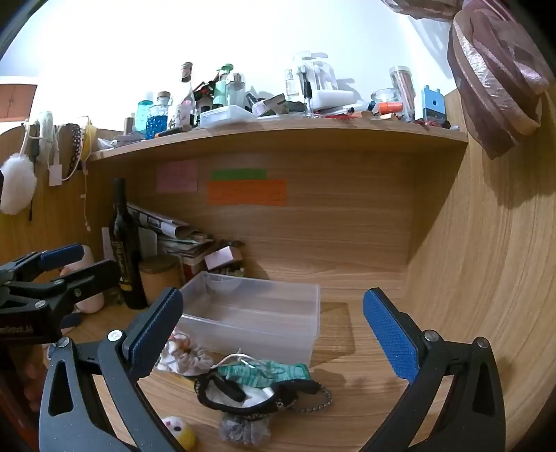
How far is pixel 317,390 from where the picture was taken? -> 17.5 centimeters.
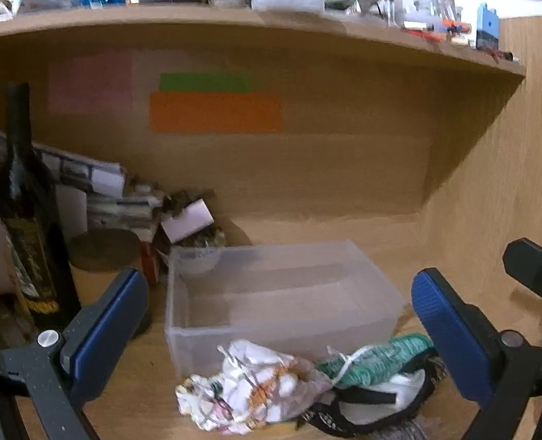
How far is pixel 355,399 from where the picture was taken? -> 22.3 centimeters.
